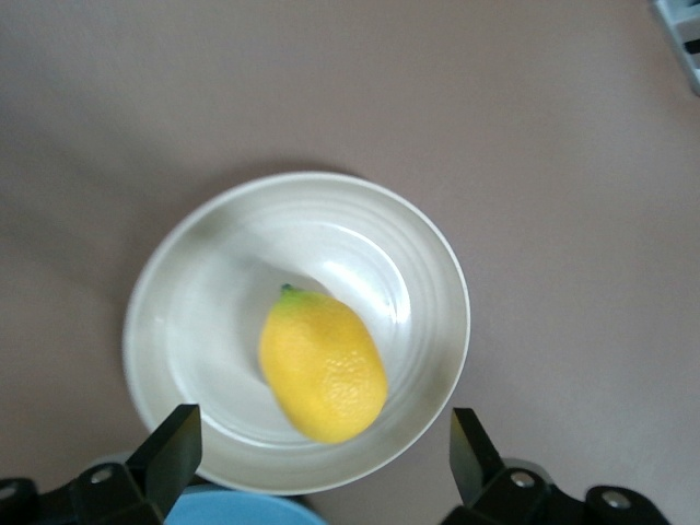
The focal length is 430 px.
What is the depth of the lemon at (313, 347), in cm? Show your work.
Physical span ≈ 8.6 cm
Edges: (283, 287), (357, 435)
Apparent span = √((357 - 283)² + (435 - 287)²) = 165 px
Distance from the camera = focal length × physical span / apparent span = 430 × 8.6 / 165 = 22.4 cm
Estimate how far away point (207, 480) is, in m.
0.27
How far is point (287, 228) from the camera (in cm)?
23.4
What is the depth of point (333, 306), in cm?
22.1
